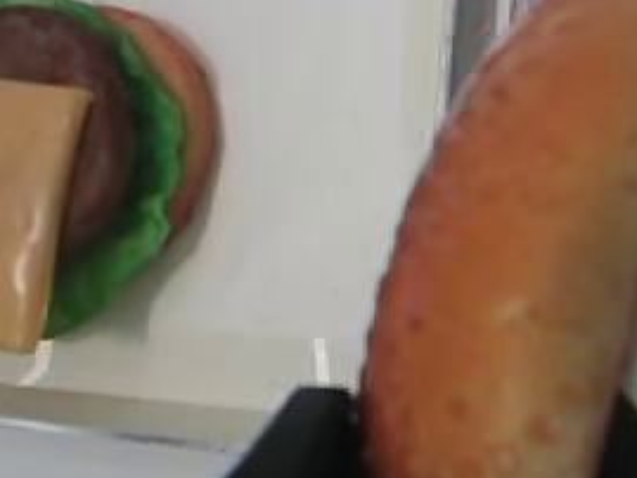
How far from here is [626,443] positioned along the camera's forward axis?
10.1 centimetres

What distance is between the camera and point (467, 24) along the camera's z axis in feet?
1.238

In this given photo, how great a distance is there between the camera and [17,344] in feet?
1.226

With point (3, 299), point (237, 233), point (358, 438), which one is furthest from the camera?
point (237, 233)

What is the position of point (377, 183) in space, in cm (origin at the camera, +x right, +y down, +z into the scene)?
(2.0, -1.9, 39.1)

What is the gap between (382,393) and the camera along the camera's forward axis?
0.104 m

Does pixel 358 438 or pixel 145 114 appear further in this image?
pixel 145 114

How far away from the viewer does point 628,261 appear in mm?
98

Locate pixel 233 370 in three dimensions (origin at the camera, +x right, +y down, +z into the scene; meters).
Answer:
(-0.029, 0.045, 0.406)

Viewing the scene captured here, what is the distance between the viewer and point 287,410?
11.2 cm

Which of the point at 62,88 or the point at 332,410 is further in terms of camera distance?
the point at 62,88

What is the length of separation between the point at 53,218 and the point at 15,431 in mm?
101

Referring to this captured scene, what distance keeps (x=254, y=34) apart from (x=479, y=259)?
0.323m

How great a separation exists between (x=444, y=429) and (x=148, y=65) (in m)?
0.321

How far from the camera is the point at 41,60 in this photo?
388 mm

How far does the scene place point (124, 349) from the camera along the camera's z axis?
0.423 meters

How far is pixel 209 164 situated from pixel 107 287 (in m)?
0.054

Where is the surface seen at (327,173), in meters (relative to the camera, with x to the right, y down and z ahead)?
(0.003, -0.022, 0.398)

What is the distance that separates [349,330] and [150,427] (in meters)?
0.075

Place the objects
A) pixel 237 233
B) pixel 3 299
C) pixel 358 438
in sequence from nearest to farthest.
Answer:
pixel 358 438
pixel 3 299
pixel 237 233

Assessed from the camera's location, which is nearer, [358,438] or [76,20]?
[358,438]

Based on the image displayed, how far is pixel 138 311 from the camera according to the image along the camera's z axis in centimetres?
42.1
